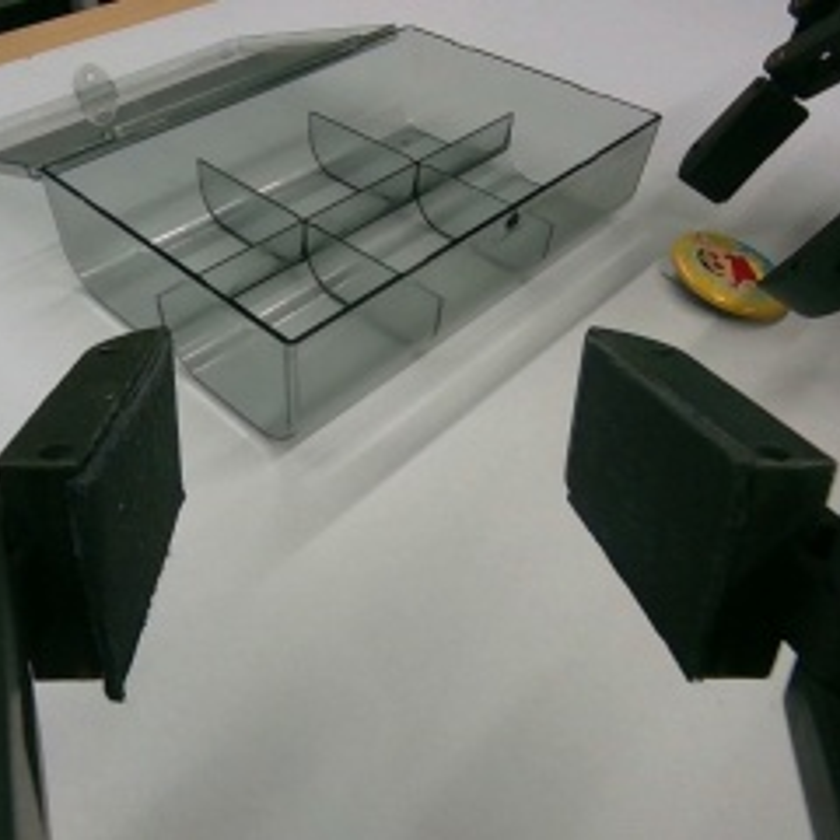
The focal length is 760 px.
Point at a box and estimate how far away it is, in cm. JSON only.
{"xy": [351, 211], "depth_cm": 27.4}
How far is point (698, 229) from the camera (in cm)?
30.3
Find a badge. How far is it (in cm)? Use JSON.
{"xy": [733, 274], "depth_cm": 26.7}
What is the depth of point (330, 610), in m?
0.187
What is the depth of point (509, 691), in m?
0.172
